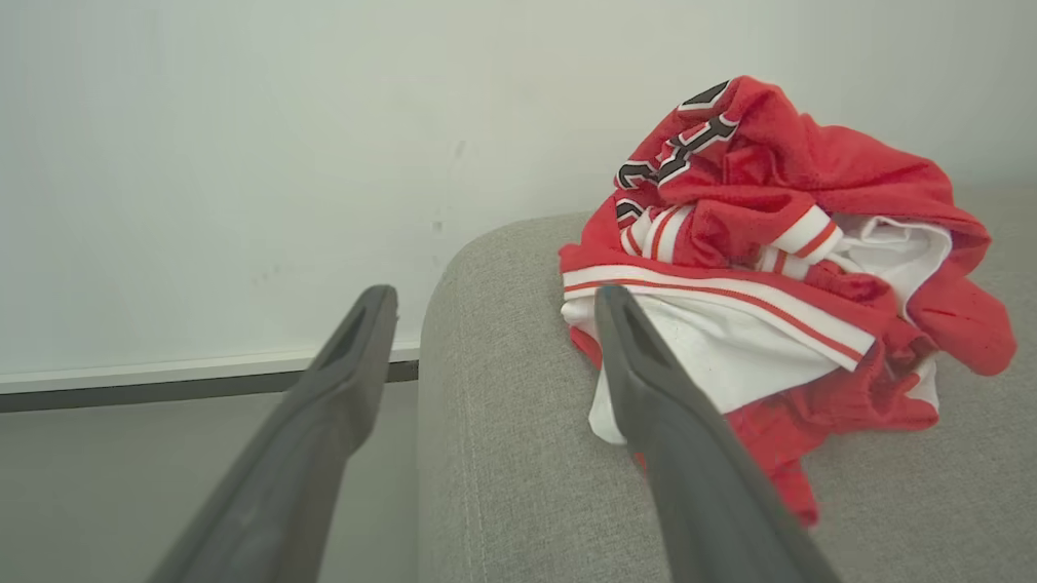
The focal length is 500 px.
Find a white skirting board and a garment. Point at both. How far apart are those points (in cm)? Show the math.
White skirting board: pixel (231, 366), depth: about 64.4 cm
Garment: pixel (783, 235), depth: about 19.7 cm
Gap in the image plane: about 49.5 cm
Depth gap = 64.4 - 19.7 = 44.7 cm
Distance = sqrt(gap in the image plane^2 + depth gap^2) = sqrt(49.5^2 + 44.7^2) = 66.7 cm
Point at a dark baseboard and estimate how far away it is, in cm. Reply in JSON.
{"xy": [268, 382], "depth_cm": 66.6}
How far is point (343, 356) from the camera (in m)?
0.090
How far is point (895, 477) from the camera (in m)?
0.210
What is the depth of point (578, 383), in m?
0.274
